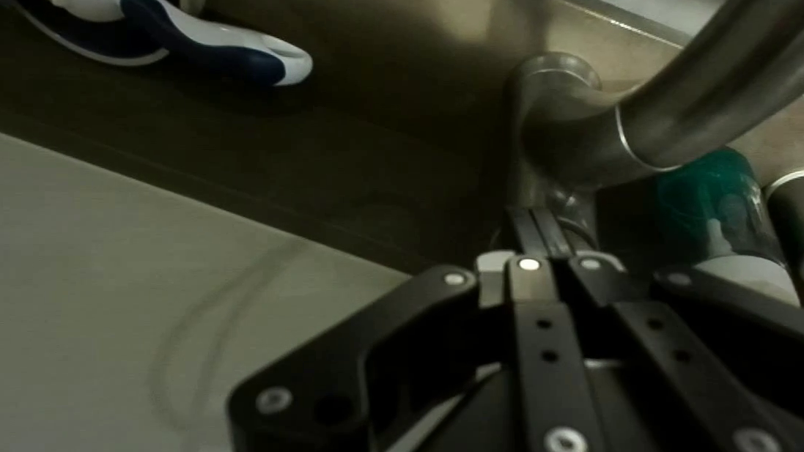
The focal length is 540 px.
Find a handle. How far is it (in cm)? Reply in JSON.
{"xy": [241, 53], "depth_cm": 31.1}
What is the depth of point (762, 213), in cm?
31.8
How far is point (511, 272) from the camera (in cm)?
12.5
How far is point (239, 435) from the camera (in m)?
0.078
